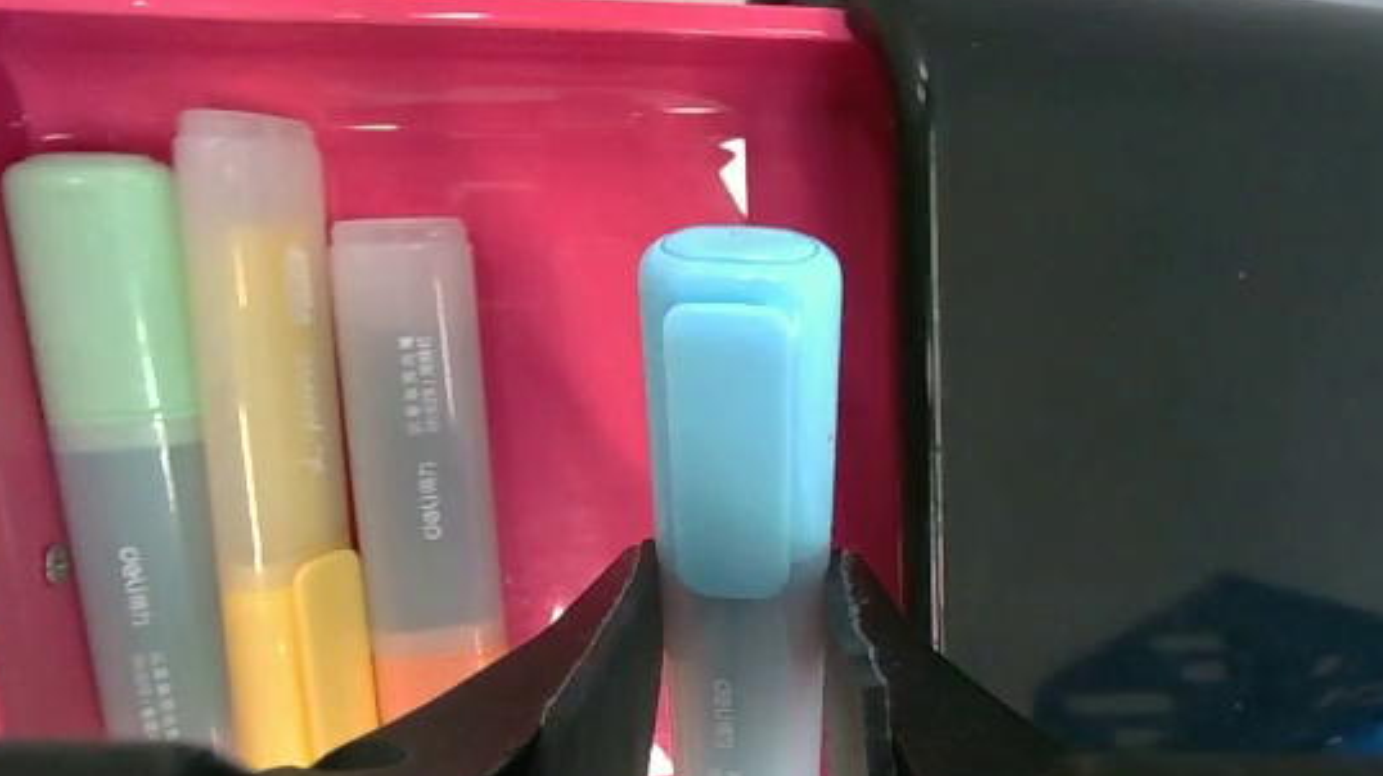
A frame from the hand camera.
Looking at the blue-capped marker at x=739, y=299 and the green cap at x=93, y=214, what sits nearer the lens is the blue-capped marker.
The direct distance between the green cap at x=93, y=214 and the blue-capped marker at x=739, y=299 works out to 10.5cm.
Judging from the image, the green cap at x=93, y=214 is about 4.0cm long.
